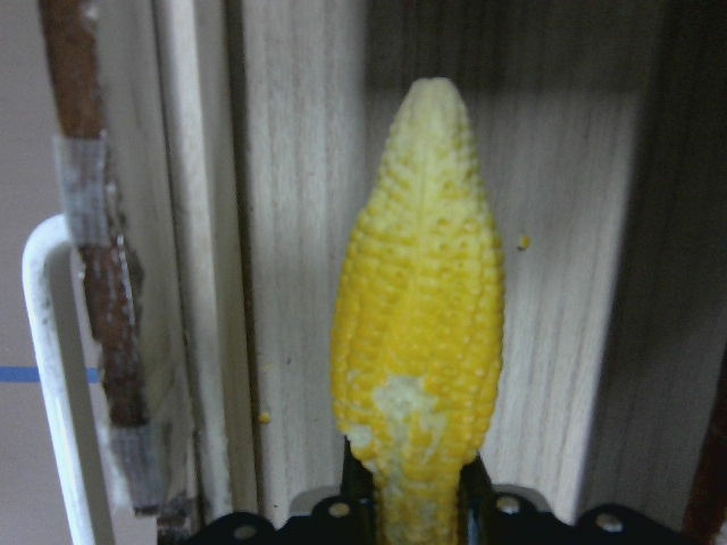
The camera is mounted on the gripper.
Input: I want to know the distance between the gripper fingertips and the corn at [417, 324]. Roughly is fine.
Output: 6 centimeters.
